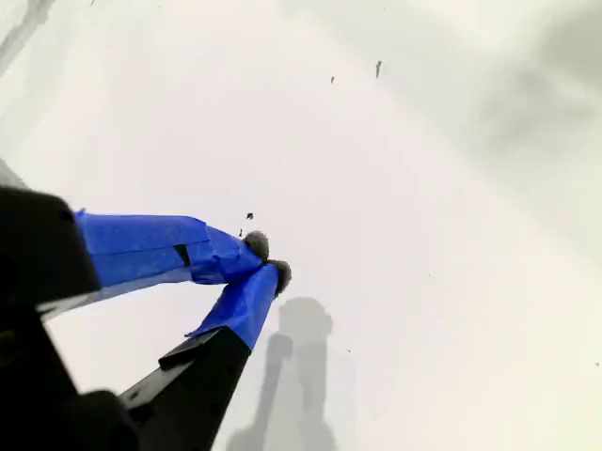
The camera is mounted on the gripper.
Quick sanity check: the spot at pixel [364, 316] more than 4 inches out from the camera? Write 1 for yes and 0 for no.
1
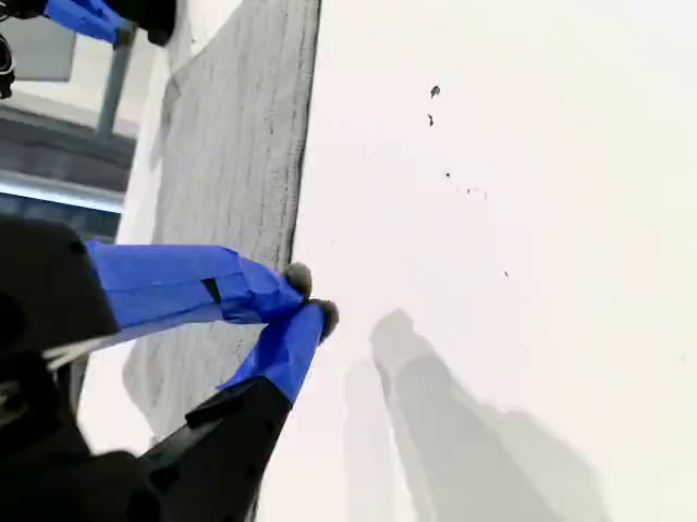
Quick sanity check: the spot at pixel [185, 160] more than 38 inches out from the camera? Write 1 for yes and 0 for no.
0
